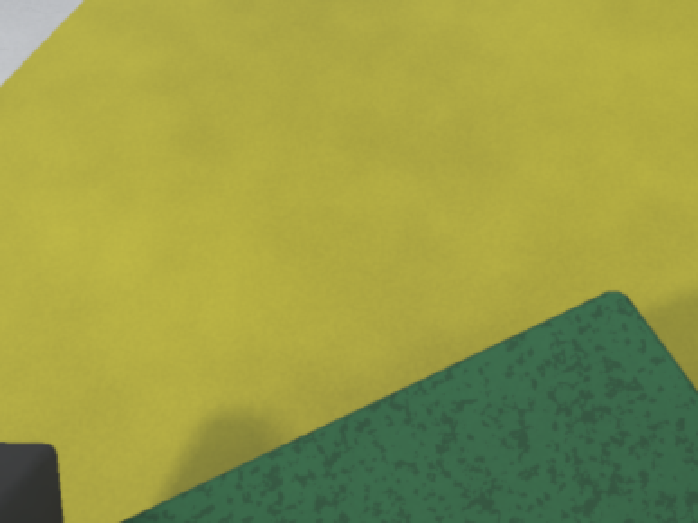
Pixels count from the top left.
**Question:** Can you tell if the surface at [170, 435] is more than 25 cm away from the camera?
**Answer:** no

**Question:** From the camera, how far is the surface at [127, 125]?
**Answer:** 22.1 cm

**Question:** So how far away from us is the surface at [323, 210] in this picture?
**Answer:** 20.0 cm

